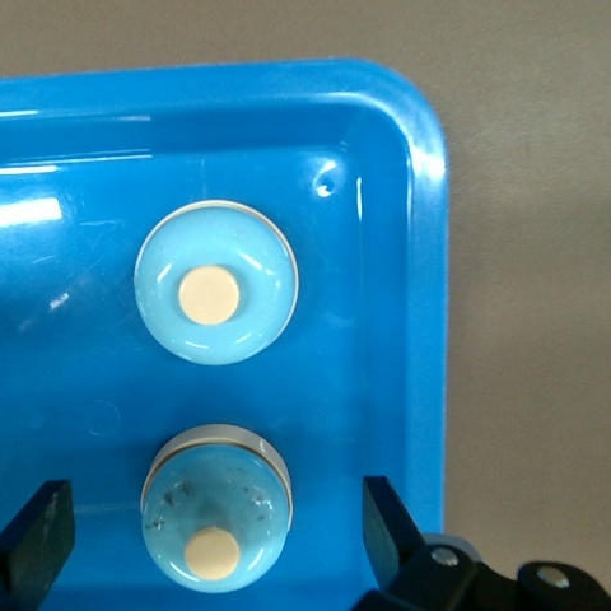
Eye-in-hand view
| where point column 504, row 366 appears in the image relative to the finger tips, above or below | Above |
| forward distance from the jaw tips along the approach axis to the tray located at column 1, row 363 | 5.0 centimetres |
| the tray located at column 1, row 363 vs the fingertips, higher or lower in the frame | Higher |
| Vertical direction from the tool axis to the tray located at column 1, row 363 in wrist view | Up |
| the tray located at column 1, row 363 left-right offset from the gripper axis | 9.4 centimetres to the left |
